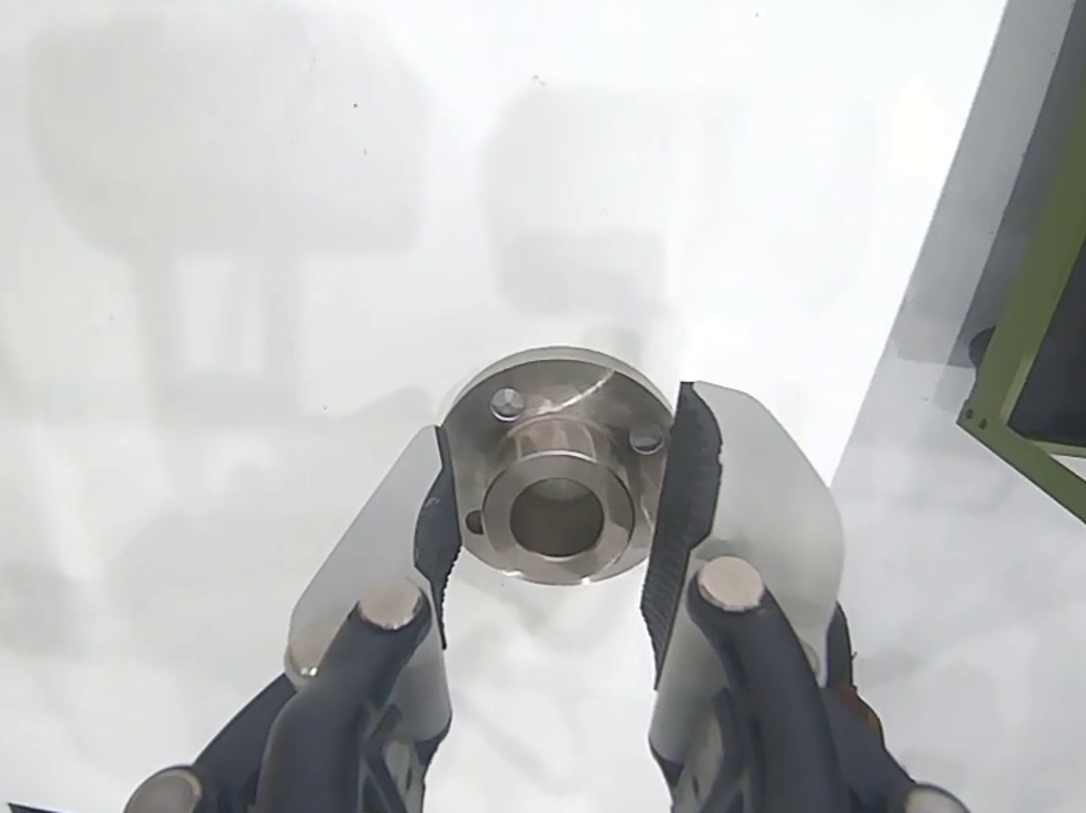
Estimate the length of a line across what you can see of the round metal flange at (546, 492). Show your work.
Physical size ≈ 4.6 cm
Edge pixels: (535, 582), (566, 347)
Size in the image = √((566 − 535)² + (582 − 347)²) = 237 px
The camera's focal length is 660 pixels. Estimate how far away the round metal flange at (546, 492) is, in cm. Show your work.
Depth = focal length × physical size / size in the image = 660 × 4.6 / 237 = 12.8 cm
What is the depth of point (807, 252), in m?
0.13
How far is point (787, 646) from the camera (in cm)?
7.9
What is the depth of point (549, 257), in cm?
12.9
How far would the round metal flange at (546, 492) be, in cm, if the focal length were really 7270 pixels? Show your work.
Depth = focal length × physical size / size in the image = 7270 × 4.6 / 237 = 141.1 cm
